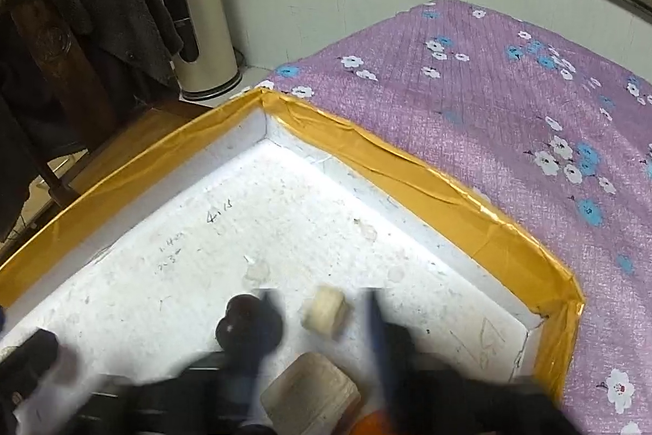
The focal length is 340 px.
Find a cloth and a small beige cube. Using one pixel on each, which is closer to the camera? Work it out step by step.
Cloth: pixel (122, 25), depth ≈ 61.6 cm
Small beige cube: pixel (325, 316), depth ≈ 12.8 cm
Comparison: 12.8 < 61.6
Answer: small beige cube
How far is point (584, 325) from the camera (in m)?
0.128
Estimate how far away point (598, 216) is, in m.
0.168
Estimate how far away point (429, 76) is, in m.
0.284
